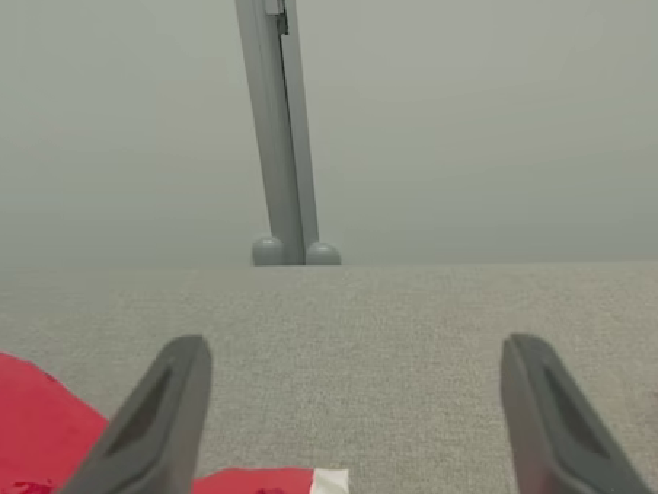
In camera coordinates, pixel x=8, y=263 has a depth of 91.2 centimetres.
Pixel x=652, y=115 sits 70.6 centimetres from the camera.
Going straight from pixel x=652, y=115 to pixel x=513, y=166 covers 14.1 centimetres.
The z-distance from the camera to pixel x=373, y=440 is 32.9 centimetres.
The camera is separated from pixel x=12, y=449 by 28.8 centimetres.
